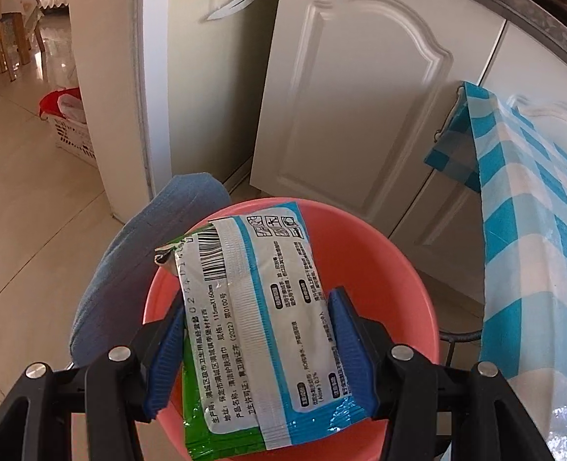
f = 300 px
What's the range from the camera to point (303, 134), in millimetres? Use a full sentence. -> The distance between the lens and point (303, 134) is 652mm.
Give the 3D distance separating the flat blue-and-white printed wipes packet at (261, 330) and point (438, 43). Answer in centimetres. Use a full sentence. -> From the flat blue-and-white printed wipes packet at (261, 330) to point (438, 43) it is 52.9cm.
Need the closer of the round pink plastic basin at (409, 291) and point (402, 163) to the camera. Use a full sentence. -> Checking the round pink plastic basin at (409, 291) against point (402, 163), the one with less depth is the round pink plastic basin at (409, 291).
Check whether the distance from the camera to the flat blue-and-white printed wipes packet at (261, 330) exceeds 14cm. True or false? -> false
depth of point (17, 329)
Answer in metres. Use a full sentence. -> The distance from the camera to point (17, 329) is 0.525m.
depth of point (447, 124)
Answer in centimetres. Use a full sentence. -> Point (447, 124) has a depth from the camera of 46.7cm.
